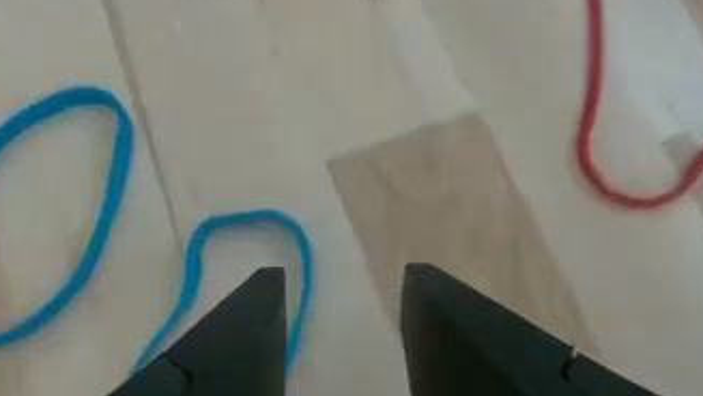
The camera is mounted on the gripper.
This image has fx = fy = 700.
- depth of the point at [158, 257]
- 17.5 cm
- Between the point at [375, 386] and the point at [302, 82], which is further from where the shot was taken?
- The point at [302, 82]
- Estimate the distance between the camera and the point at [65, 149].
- 18.2 cm
